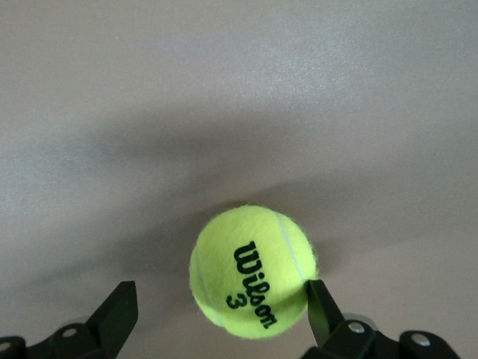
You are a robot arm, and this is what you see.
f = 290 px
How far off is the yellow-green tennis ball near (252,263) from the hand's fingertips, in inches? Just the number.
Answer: 1.4
